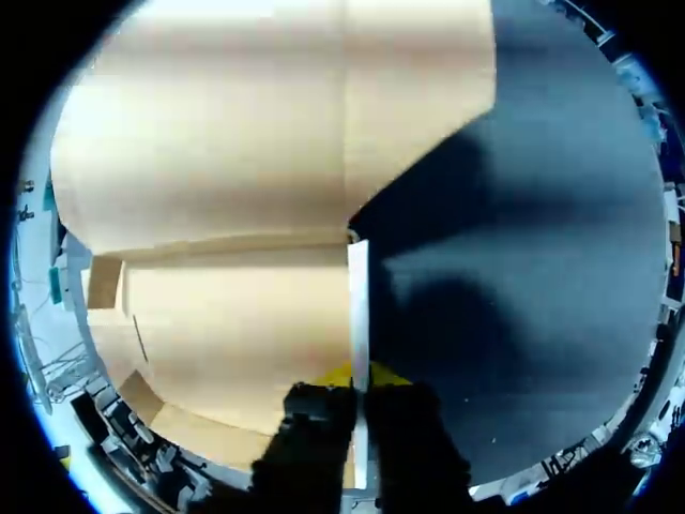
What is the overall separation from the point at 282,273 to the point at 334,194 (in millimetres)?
48

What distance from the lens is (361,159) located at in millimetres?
102

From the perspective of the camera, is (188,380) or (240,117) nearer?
(240,117)

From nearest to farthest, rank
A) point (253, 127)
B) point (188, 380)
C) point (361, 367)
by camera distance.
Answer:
point (361, 367), point (253, 127), point (188, 380)

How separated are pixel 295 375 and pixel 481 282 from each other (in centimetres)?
11.7

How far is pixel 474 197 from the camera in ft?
0.329

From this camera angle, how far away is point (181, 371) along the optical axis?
13.5cm

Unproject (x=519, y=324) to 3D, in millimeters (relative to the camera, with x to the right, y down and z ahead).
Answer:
(97, 30, 107)

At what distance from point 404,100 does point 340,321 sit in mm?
127

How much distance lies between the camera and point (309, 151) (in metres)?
0.103

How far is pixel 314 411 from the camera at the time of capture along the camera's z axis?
67 mm

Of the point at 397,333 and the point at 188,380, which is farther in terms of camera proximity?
the point at 188,380

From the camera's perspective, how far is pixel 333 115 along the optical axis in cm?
9.9

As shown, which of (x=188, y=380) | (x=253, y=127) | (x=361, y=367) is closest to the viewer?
(x=361, y=367)

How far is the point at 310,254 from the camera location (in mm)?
109

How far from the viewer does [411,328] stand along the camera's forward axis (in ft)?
0.371

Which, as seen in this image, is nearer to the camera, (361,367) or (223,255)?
(361,367)

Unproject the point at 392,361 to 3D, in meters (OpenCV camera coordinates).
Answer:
(0.019, 0.048, 0.117)

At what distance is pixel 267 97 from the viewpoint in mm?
99

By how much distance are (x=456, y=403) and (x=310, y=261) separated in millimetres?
125

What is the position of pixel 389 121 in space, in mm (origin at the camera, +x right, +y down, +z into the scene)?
(16, -81, 98)

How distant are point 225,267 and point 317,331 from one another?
0.066m

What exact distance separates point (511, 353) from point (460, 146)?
12.6 cm
